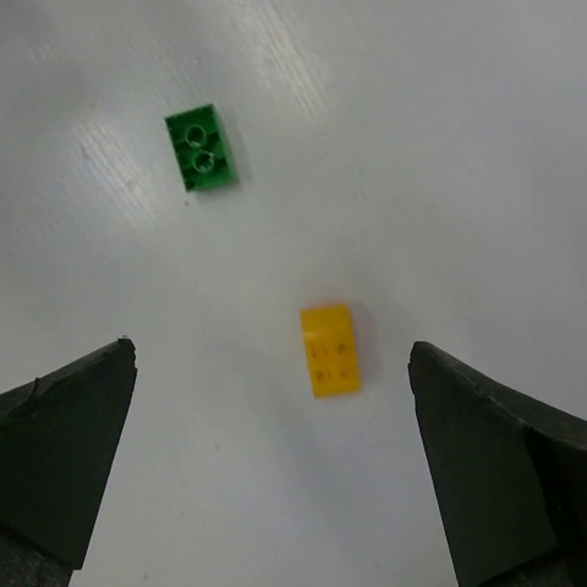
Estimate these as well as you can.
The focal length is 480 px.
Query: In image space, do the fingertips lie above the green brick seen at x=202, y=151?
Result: No.
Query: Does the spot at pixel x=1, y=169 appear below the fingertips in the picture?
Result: No.
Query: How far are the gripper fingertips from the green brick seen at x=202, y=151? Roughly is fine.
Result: Approximately 19 centimetres.
